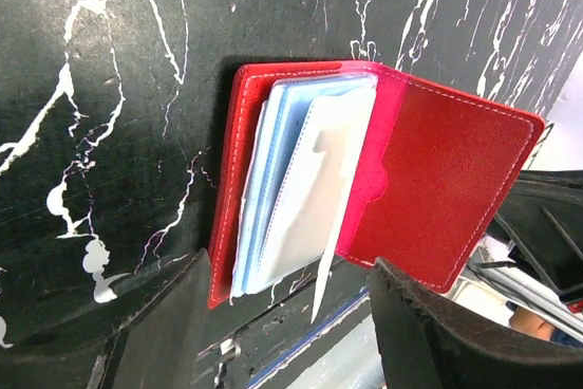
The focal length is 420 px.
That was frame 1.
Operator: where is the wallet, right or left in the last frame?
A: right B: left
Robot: A
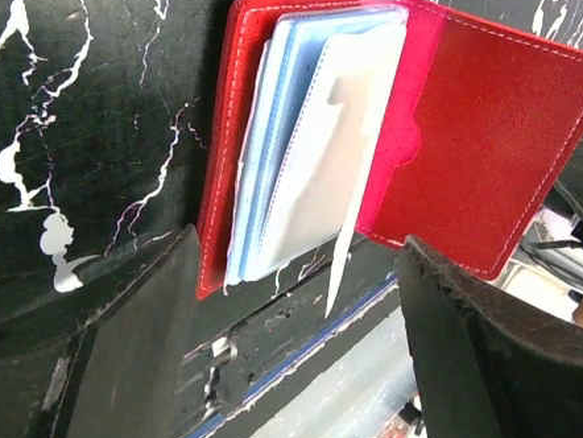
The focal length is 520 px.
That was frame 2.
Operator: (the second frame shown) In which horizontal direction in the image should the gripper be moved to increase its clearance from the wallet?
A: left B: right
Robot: A
